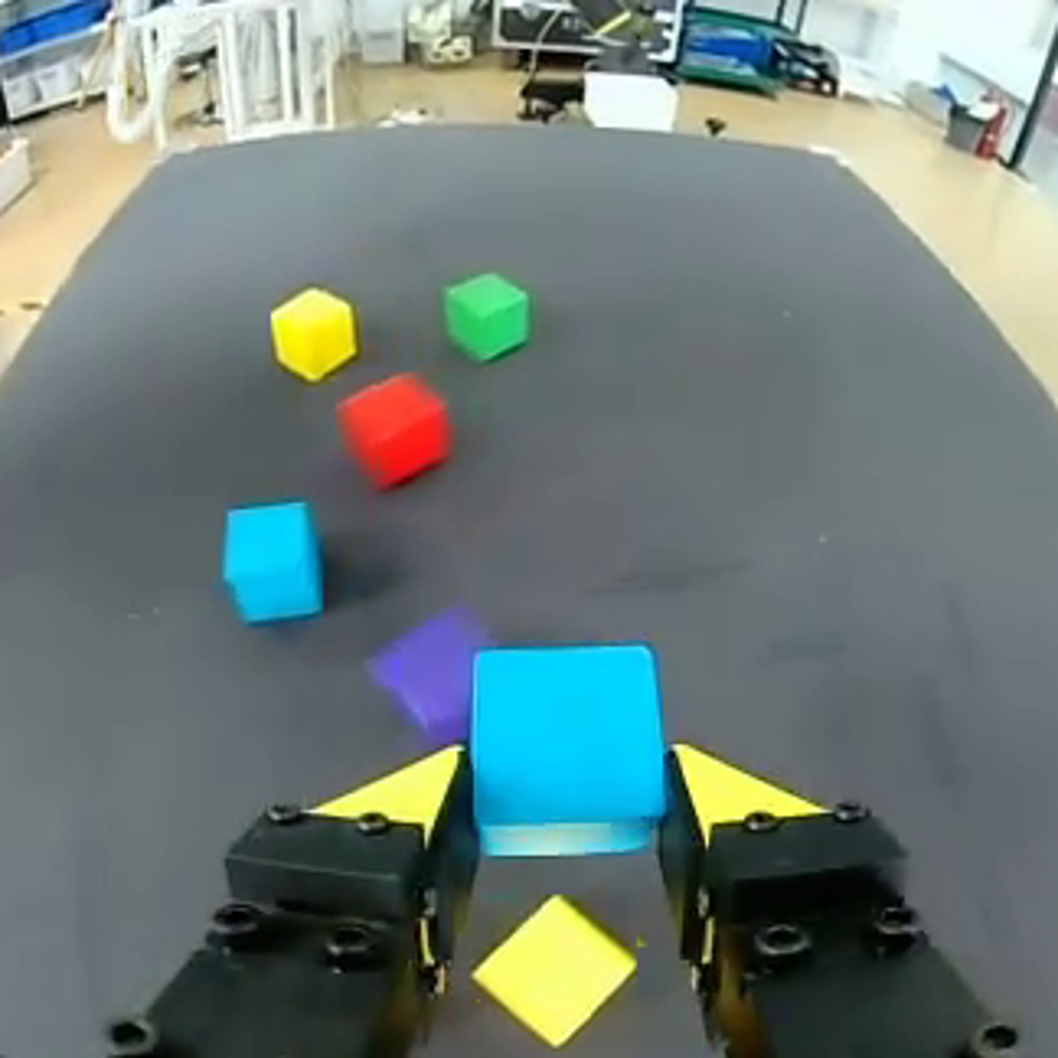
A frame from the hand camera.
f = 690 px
Operator: In a depth map coloured red for near and blue for far, would the green cube at pixel (488, 308) be bluer than the blue cube at pixel (269, 543)?
Robot: yes
Operator: Is it untrue that the blue cube at pixel (269, 543) is not left of the green cube at pixel (488, 308)?
Robot: yes
Operator: If the goal is to get the blue cube at pixel (269, 543) nearer the photo's vertical midline, should I tap its right or left side?
Robot: left
Operator: Which fits the blank to make this false, closer to or farther from: 'the blue cube at pixel (269, 543) is ___ the camera than the green cube at pixel (488, 308)'?
Robot: farther from
Operator: If the photo were cut vertically halfway between the yellow cube at pixel (315, 324) and the green cube at pixel (488, 308), would the green cube at pixel (488, 308) be on the left or right piece?
Robot: right
Operator: If the purple cube at pixel (429, 667) and the yellow cube at pixel (315, 324) swapped places, would the purple cube at pixel (429, 667) look bigger to the camera afterward?
Robot: no
